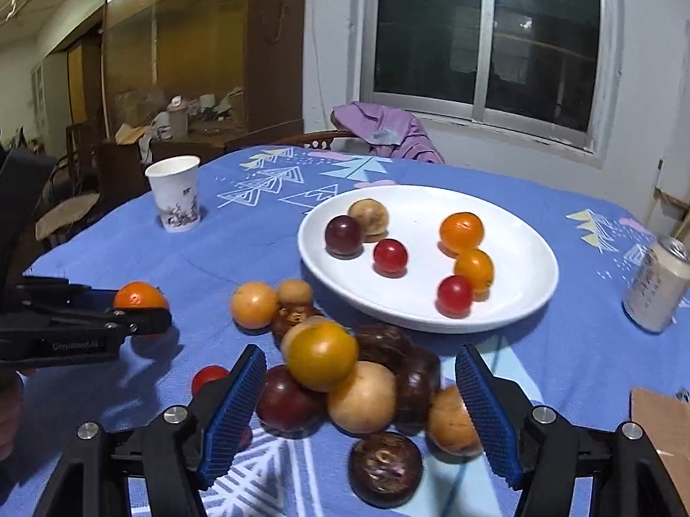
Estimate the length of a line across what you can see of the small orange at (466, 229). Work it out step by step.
Real span ≈ 4.6 cm
Edge pixels: (440, 240), (482, 223)
Apparent span = sqrt((482 - 440)^2 + (240 - 223)^2) = 45 px
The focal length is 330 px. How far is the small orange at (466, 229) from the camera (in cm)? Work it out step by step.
Distance from the camera = focal length * real span / apparent span = 330 * 4.6 / 45 = 33.7 cm
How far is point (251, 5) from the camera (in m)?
0.88
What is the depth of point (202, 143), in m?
1.07
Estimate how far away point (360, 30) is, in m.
1.25
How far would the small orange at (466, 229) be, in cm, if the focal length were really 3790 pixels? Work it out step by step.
Distance from the camera = focal length * real span / apparent span = 3790 * 4.6 / 45 = 387.4 cm
